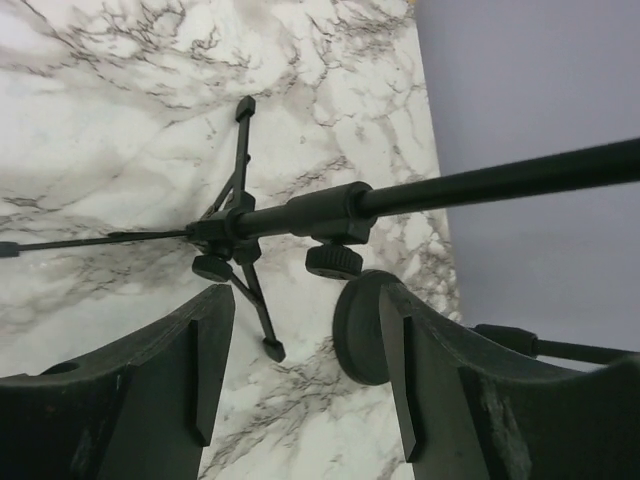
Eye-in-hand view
The range from the camera to the black disc at (359, 328) is fourteen inches.
The distance from the camera to the empty tripod stand at (330, 212) is six inches.
As far as I can tell, the spot at (201, 406) is four inches from the camera.
The depth of the spot at (256, 280) is ten inches.
